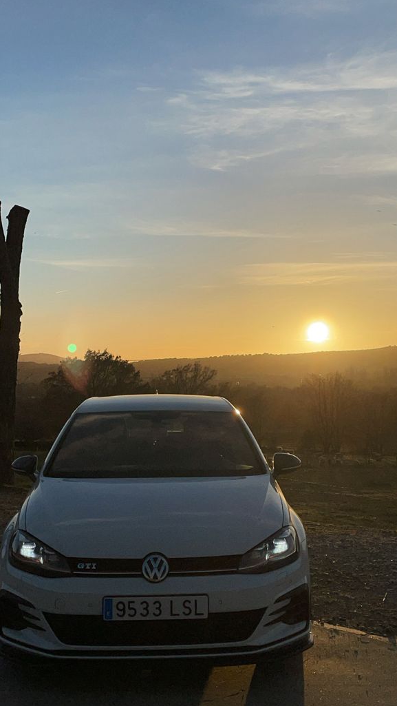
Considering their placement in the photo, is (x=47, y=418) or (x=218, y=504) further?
(x=47, y=418)

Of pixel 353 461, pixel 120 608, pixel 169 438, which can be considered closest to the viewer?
pixel 120 608

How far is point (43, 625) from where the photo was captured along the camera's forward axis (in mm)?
3498

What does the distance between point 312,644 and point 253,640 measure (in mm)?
423

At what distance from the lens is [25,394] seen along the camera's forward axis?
181ft

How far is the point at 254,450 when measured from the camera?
500 cm

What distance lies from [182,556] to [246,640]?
1.65ft

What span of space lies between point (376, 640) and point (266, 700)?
112 centimetres

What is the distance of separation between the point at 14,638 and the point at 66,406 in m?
39.6

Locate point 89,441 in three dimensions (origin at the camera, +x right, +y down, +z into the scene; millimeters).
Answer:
(-768, 620, 5011)

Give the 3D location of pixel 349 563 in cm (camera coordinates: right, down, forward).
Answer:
(131, 182, 617)

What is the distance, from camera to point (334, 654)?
13.6ft

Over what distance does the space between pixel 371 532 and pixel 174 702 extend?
207 inches

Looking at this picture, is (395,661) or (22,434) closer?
(395,661)

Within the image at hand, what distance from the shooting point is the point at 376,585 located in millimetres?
5572

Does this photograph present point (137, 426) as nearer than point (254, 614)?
No

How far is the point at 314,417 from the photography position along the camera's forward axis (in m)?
53.6

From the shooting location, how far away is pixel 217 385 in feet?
164

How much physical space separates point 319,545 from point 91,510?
3.59m

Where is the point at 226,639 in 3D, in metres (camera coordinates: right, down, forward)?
(0.14, 1.38, 3.46)

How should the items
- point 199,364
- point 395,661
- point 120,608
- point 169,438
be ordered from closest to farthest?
1. point 120,608
2. point 395,661
3. point 169,438
4. point 199,364

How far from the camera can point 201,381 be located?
44.5 metres

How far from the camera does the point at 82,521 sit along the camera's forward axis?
379cm
